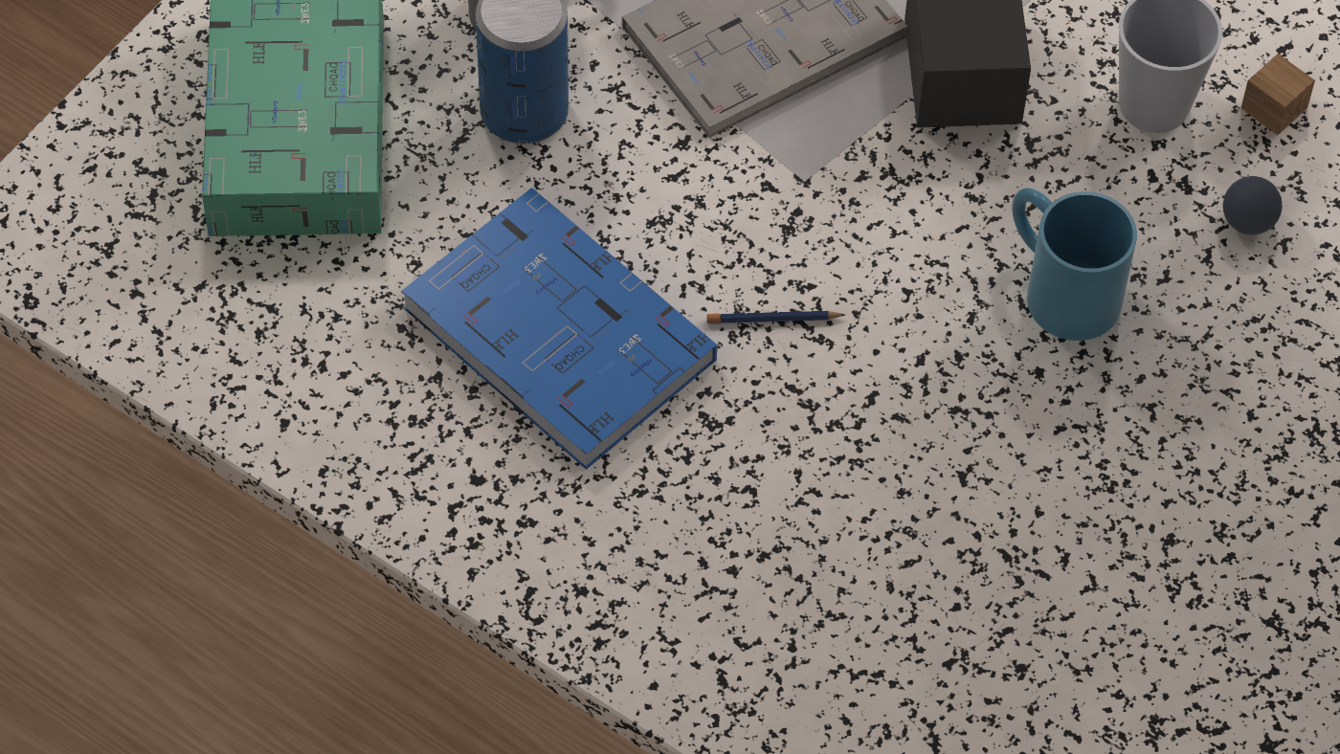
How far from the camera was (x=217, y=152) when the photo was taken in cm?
264.7

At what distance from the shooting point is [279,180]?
2.635 metres

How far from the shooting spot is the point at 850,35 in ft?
9.057

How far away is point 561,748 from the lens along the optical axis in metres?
3.443

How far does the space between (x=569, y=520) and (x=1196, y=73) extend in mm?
565

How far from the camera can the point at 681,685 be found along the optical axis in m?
2.484

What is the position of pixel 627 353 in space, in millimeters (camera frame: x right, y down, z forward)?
(-30, -17, 2599)

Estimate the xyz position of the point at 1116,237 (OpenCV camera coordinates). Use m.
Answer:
(0.318, -0.099, 2.618)

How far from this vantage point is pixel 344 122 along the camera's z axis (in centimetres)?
266.2

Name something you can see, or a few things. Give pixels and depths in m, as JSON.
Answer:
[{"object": "box", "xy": [294, 118], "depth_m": 2.664}, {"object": "pencil", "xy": [771, 317], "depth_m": 2.634}]

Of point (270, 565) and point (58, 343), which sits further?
point (270, 565)

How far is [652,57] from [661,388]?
0.302 m

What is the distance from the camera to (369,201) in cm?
264.0

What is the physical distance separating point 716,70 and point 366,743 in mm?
960

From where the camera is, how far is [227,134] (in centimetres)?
265.5

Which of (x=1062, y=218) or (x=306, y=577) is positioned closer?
(x=1062, y=218)

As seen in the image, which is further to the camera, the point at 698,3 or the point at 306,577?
the point at 306,577

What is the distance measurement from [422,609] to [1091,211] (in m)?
1.108
